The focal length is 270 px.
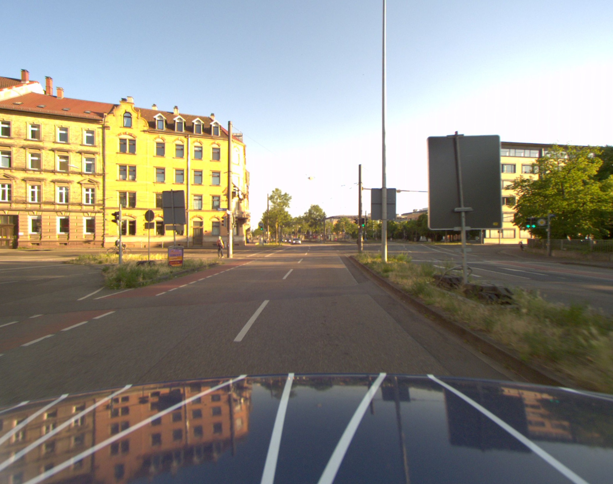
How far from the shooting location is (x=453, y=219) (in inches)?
228

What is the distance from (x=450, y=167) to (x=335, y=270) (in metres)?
8.36

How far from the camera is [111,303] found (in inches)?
280

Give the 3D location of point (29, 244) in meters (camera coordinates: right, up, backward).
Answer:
(-31.83, -0.26, -29.26)

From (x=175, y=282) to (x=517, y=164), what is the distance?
73568mm

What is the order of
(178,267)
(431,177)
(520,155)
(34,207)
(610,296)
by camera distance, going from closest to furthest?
1. (431,177)
2. (610,296)
3. (178,267)
4. (34,207)
5. (520,155)

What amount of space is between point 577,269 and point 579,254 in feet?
17.0

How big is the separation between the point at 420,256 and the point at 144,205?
32.5m

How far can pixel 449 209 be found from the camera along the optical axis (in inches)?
230

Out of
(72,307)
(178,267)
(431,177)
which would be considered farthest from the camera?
(178,267)

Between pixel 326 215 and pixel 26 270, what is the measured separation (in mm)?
70144

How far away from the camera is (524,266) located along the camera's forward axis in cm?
1732

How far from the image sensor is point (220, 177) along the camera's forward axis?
3691 cm

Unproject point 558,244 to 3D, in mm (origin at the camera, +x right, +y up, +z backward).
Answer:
(19926, -143, -22787)

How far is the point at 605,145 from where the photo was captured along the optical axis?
33011 millimetres

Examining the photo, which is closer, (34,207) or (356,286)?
(356,286)

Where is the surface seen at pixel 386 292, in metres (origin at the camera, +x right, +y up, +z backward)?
(2.24, -1.44, -7.93)

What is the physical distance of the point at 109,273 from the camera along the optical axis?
11.9 meters

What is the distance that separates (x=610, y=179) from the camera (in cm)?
2803

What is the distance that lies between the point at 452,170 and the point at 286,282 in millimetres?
6344

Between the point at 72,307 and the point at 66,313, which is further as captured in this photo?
the point at 72,307

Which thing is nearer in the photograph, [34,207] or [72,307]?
[72,307]

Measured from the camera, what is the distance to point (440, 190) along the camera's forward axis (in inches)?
230
